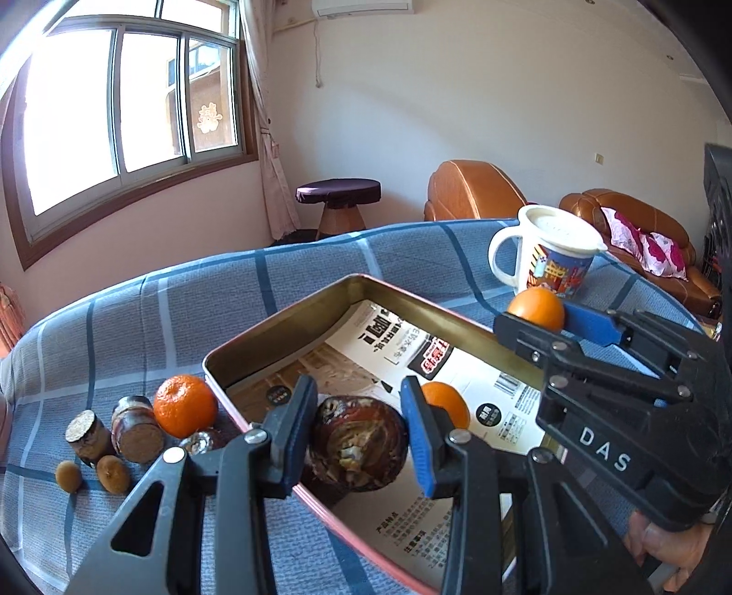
Of pixel (247,273) and pixel (149,222), the camera is closer to pixel (247,273).
Of the metal tray near (284,321) and the dark brown fruit near (357,450), the camera is closer to the dark brown fruit.
Of pixel (374,544) and pixel (300,208), the camera is closer to pixel (374,544).
Of pixel (397,214) and pixel (491,208), the camera is closer to pixel (491,208).
Pixel (507,141) lies at roughly 1764 millimetres from the camera.
The segment joining the dark brown fruit near (357,450) and the metal tray near (284,321) has a length of 132 millimetres.
In the real scene, pixel (247,273) and pixel (507,141) are separated by 2467 millimetres, point to point.
Measured in 3D, the distance from pixel (397,214) to pixel (149,222) is 1916 millimetres.
